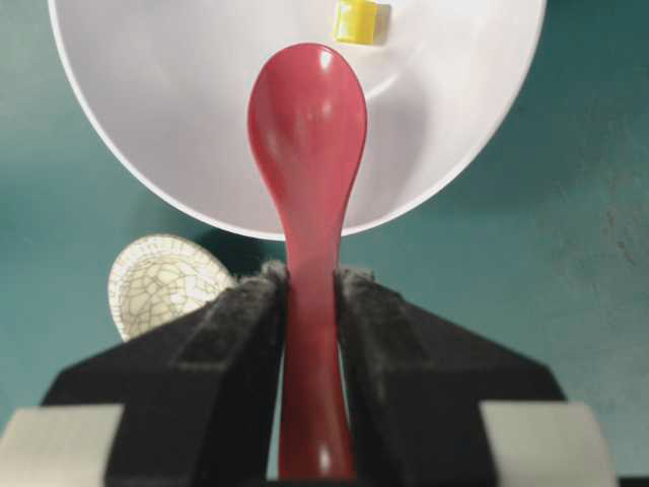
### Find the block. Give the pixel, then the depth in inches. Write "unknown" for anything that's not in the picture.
[357, 21], 8.9 in

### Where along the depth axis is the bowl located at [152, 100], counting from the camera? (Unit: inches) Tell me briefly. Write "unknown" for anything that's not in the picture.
Its depth is about 9.3 in.

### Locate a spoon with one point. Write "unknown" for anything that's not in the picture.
[307, 132]

